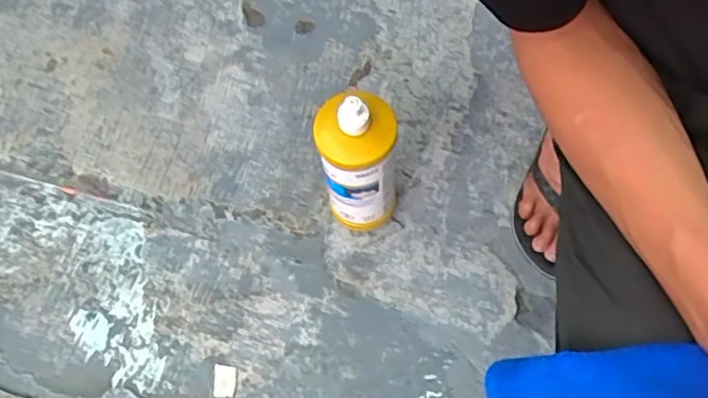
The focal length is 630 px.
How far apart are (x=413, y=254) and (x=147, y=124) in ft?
1.319

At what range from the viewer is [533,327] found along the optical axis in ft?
2.442

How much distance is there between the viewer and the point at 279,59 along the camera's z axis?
88.5cm

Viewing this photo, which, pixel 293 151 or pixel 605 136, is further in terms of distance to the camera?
pixel 293 151

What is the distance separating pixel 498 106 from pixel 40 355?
658mm

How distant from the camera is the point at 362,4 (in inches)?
36.23

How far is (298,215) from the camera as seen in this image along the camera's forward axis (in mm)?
809

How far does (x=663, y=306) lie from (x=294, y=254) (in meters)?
0.457

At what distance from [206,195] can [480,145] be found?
0.368 m

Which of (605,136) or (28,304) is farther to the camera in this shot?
(28,304)

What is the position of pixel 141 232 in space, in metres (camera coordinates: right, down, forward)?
(-0.271, 0.043, 0.803)

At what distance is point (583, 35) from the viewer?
44.6 cm

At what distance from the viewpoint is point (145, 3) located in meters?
0.923

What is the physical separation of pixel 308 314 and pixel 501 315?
9.09 inches

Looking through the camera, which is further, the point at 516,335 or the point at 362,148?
the point at 516,335

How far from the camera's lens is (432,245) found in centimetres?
78.7

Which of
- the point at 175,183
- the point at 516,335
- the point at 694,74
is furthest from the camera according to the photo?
the point at 175,183

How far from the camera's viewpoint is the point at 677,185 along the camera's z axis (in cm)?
41.5

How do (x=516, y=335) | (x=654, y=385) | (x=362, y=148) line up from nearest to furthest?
(x=654, y=385)
(x=362, y=148)
(x=516, y=335)

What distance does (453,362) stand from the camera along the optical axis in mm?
735

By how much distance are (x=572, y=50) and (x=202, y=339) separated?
53.0 cm

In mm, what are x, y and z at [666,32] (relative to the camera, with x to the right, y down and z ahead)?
(215, -115, 434)

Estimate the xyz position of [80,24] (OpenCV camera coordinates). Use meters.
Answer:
(-0.402, -0.255, 0.922)
